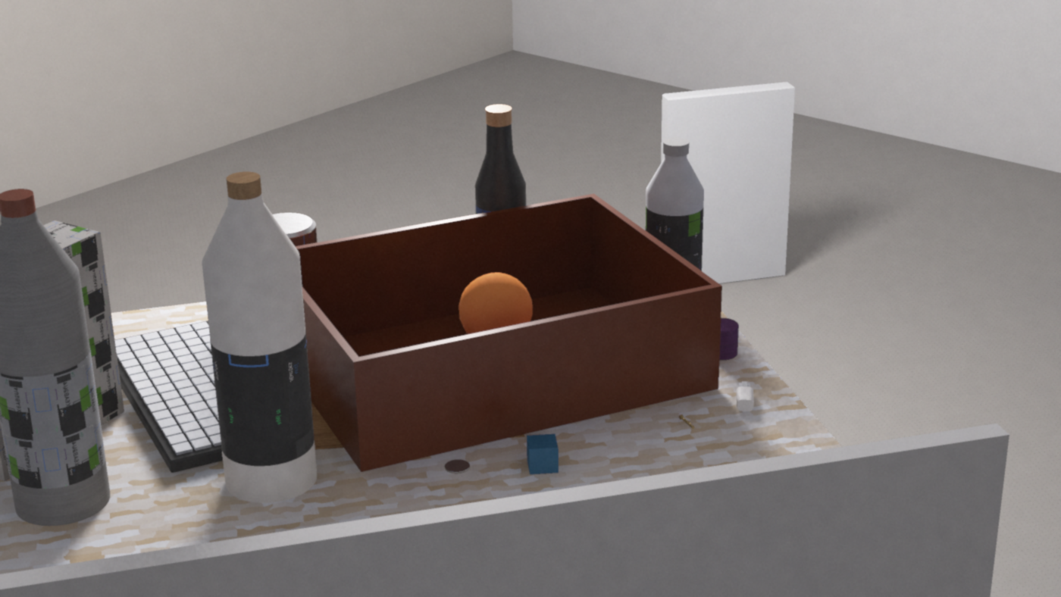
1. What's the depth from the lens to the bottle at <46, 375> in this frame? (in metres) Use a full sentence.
Judging by eye, the bottle at <46, 375> is 1.47m from the camera.
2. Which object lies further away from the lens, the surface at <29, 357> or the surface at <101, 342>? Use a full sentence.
Of the surface at <29, 357> and the surface at <101, 342>, the one with the larger depth is the surface at <101, 342>.
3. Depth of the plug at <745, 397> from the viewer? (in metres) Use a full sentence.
The distance from the camera to the plug at <745, 397> is 1.71m.
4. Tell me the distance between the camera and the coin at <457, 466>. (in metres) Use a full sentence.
Seen from the camera, the coin at <457, 466> lies at a depth of 1.61m.
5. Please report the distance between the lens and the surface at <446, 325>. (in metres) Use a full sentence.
In camera coordinates, the surface at <446, 325> has a depth of 1.90m.
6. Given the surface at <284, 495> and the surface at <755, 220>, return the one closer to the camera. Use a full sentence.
In the comparison between the surface at <284, 495> and the surface at <755, 220>, the closer to the camera is the surface at <284, 495>.
